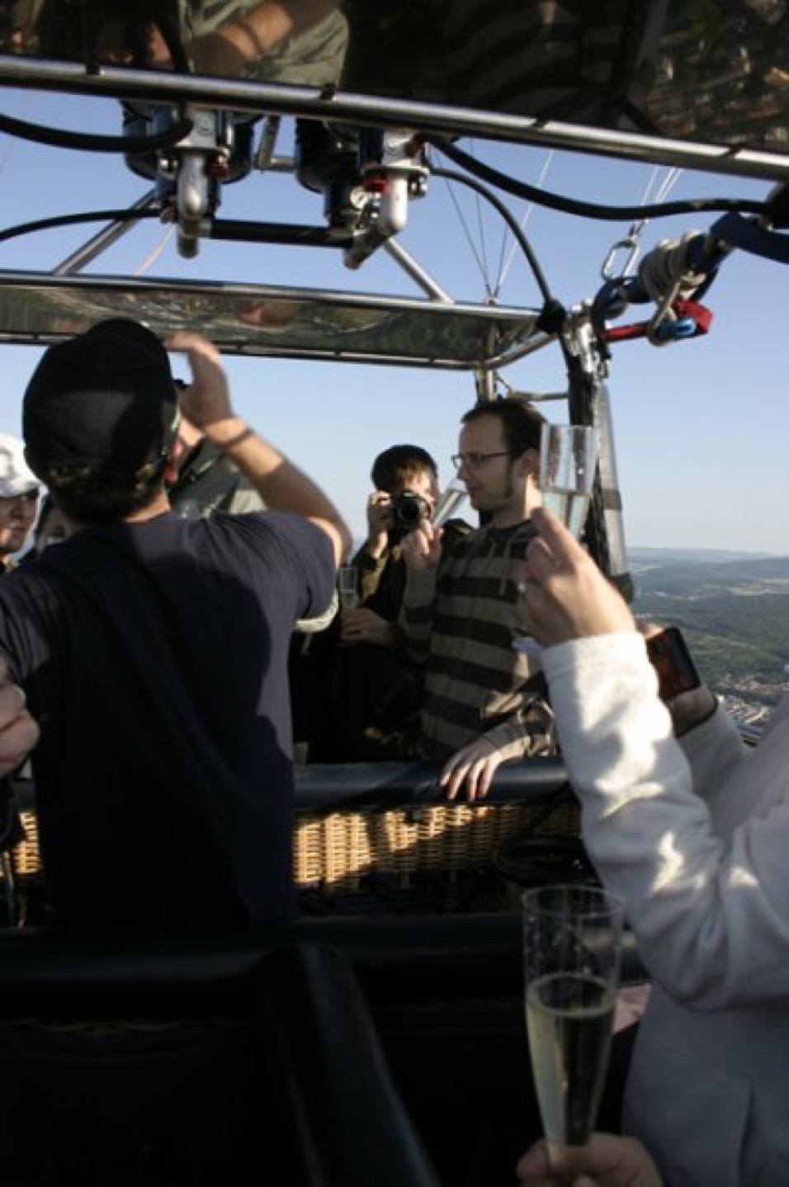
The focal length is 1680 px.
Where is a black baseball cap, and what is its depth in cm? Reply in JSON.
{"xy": [101, 403], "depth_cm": 207.4}
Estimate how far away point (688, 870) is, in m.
1.60
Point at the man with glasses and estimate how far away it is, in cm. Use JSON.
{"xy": [479, 609], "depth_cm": 319.2}
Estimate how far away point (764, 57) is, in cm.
190.5
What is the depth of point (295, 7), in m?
1.82
